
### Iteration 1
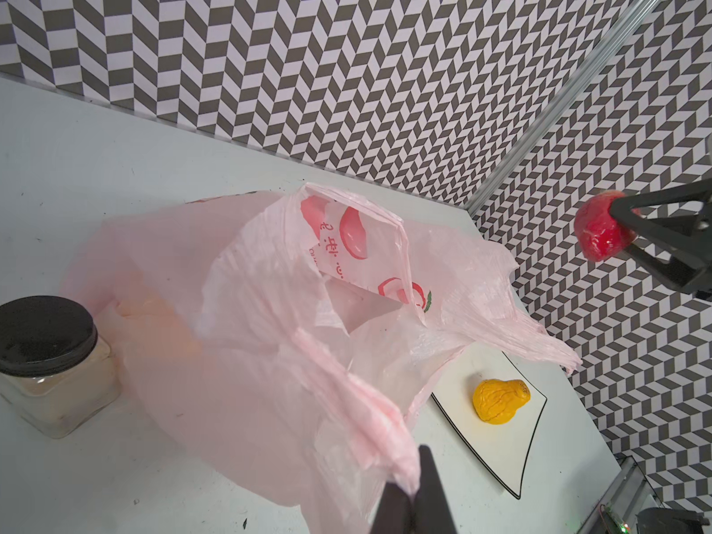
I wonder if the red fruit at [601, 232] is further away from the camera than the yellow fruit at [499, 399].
no

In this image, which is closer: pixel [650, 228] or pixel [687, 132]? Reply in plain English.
Looks like pixel [650, 228].

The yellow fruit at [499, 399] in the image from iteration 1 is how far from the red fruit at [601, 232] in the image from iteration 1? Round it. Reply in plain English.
The distance is about 11 inches.

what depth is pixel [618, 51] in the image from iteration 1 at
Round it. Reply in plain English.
The camera is 24 inches from pixel [618, 51] in the image from iteration 1.


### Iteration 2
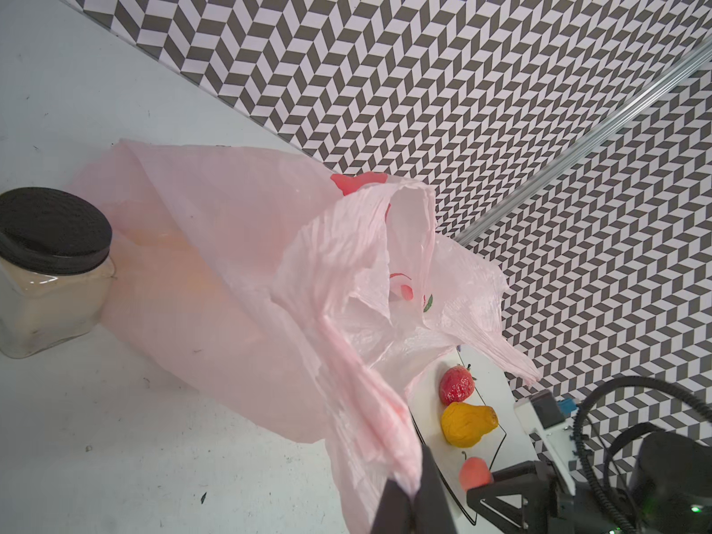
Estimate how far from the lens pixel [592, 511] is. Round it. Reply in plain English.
I'd estimate 9 inches.

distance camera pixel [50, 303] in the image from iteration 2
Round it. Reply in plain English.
8 inches or so.

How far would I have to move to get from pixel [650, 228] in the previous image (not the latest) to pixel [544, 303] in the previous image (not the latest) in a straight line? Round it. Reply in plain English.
Close to 23 inches.

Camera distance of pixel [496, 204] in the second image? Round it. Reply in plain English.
I'd estimate 34 inches.

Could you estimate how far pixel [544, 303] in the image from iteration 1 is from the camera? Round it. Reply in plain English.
Its depth is about 28 inches.

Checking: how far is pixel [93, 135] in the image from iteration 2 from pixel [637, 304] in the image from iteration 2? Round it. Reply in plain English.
Approximately 37 inches.

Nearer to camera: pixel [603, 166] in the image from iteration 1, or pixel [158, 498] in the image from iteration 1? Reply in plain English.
The nearer one is pixel [158, 498] in the image from iteration 1.

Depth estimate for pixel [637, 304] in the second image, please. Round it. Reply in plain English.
I'd estimate 23 inches.

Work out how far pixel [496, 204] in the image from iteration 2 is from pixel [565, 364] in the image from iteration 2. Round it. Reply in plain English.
18 inches or so.

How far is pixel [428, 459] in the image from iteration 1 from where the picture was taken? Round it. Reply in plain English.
3 inches or so.

